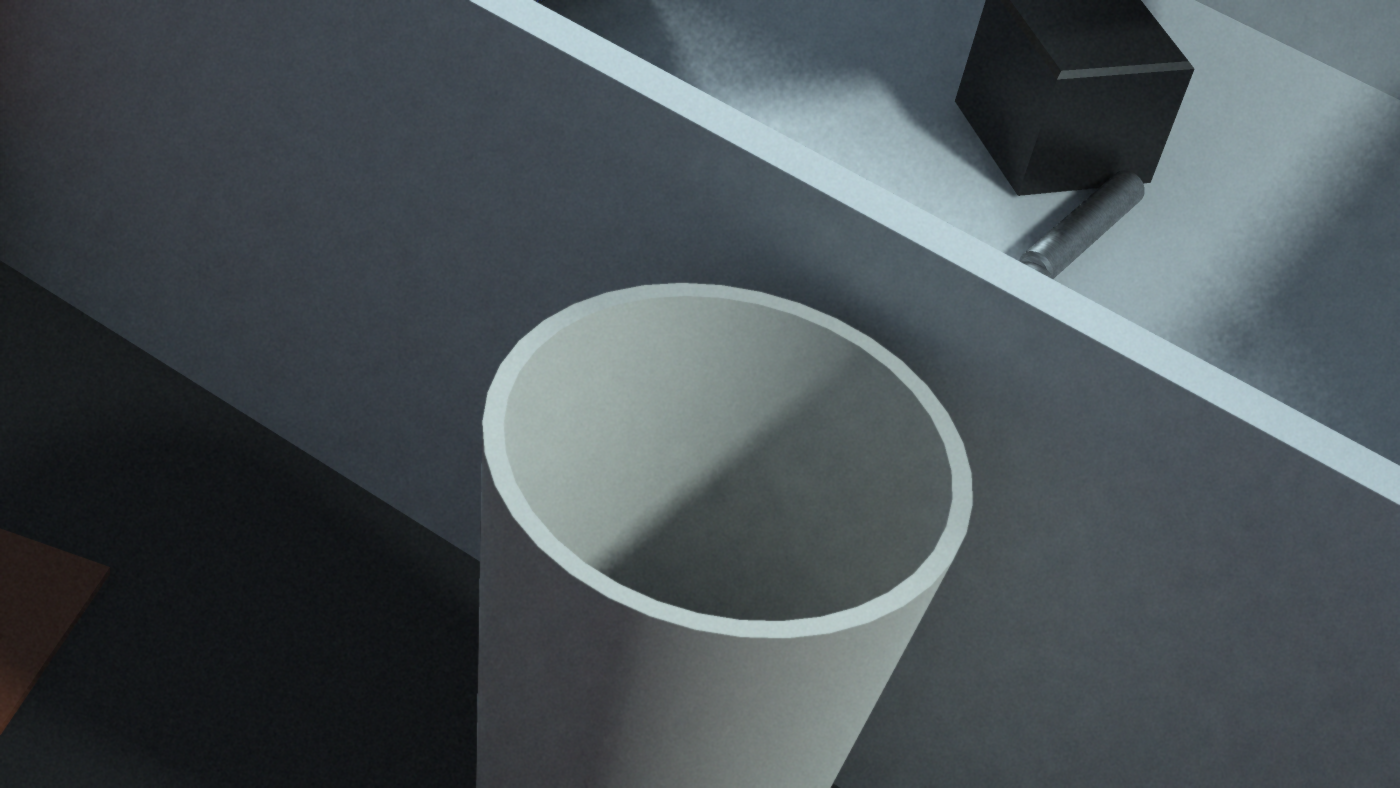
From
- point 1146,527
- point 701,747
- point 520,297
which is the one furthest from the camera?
point 520,297

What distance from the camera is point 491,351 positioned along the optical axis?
43.3cm

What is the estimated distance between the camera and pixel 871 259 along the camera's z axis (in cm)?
37.3

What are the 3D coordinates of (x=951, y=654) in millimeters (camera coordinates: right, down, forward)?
(42, 44, 408)

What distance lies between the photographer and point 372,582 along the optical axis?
45.8 centimetres

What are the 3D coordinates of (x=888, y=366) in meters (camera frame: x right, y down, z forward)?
(0.029, -0.004, 0.368)

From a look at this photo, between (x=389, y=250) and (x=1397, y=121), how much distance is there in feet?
1.02

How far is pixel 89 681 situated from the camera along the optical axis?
16.90 inches

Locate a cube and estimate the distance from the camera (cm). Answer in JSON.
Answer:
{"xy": [1072, 91], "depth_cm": 55.7}

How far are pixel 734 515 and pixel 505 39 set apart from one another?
86 mm

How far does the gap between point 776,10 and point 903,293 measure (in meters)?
0.26

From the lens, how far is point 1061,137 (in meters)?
0.57

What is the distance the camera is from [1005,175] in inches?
22.81

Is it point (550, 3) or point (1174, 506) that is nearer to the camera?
point (1174, 506)

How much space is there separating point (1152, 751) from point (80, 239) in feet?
0.77

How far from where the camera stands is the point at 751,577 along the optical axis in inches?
15.87

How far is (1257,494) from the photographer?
0.35 meters

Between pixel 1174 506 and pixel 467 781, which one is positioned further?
pixel 467 781
